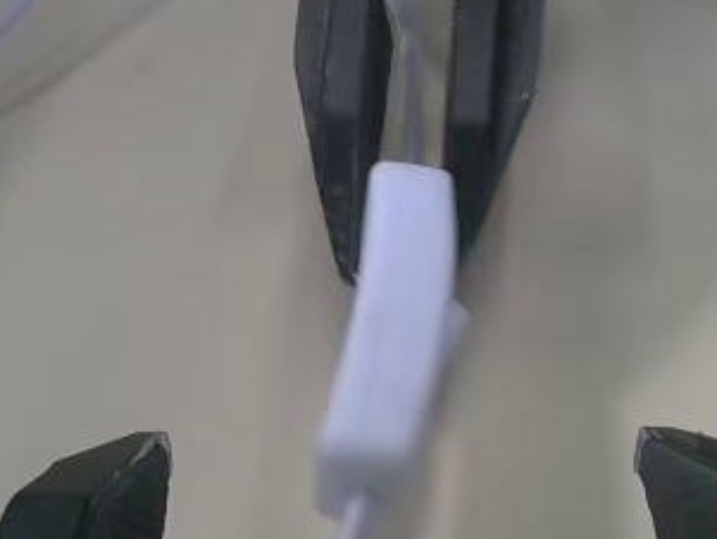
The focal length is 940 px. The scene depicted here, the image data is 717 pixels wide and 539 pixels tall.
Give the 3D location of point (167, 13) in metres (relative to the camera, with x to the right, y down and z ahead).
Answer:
(-0.069, -0.091, 0.346)

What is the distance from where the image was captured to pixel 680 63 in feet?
0.86

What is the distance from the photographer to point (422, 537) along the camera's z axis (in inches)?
7.15

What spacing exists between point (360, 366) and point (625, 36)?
7.36 inches

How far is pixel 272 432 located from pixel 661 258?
0.10 m

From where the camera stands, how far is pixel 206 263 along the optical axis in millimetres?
255

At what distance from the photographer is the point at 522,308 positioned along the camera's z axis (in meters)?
0.21

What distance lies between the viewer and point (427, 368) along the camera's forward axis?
12.5 centimetres

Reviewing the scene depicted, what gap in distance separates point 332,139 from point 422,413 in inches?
3.02

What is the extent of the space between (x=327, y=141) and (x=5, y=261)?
136 millimetres

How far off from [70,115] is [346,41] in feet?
0.54

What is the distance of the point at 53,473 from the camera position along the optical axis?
0.08 m

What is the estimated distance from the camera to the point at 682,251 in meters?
0.22

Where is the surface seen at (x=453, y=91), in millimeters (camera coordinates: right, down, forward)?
(18, -33, 181)

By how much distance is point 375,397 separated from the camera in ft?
0.40

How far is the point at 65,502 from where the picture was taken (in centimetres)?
7.6

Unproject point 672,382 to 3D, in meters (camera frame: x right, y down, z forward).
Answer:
(0.064, 0.023, 0.193)
